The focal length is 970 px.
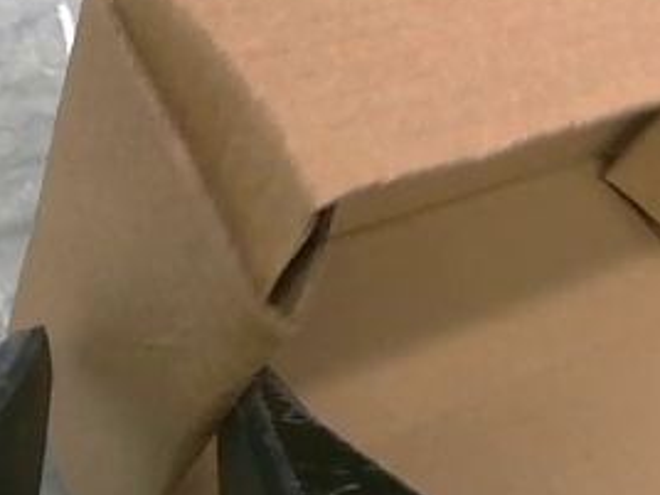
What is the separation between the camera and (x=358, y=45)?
4.74 inches

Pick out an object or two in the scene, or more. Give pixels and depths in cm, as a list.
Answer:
- box (491, 43): 12.9 cm

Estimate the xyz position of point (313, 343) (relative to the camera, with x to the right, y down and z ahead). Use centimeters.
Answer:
(-0.4, 2.2, 22.3)

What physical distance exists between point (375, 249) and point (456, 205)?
28mm

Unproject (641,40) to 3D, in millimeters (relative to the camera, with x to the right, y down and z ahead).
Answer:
(42, -28, 141)

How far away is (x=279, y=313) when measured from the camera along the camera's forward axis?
114mm

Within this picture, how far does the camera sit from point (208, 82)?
0.373 feet

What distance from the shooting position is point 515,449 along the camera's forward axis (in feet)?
0.778

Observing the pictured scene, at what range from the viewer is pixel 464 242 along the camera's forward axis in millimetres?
251

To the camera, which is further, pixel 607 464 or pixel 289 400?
pixel 607 464

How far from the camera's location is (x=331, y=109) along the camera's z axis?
0.111 m

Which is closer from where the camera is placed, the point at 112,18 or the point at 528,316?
the point at 112,18

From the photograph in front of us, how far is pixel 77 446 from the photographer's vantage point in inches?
7.16

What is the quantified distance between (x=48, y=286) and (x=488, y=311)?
120 millimetres

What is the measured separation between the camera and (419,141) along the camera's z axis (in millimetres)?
112

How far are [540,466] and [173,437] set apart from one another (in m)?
0.120

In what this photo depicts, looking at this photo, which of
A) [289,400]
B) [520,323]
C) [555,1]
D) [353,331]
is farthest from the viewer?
[520,323]

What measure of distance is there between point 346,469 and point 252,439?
14 mm
